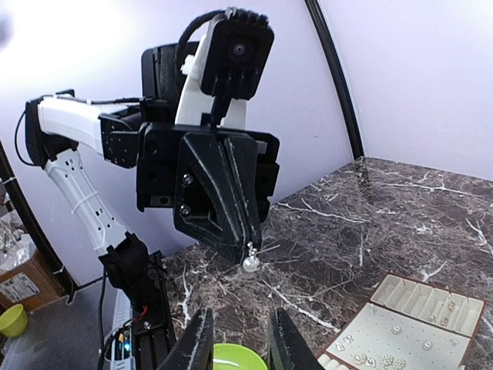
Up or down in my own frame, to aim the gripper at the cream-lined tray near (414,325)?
Down.
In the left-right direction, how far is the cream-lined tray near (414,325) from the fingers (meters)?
Right 0.202m.
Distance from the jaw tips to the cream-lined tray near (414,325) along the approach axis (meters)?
0.075m.
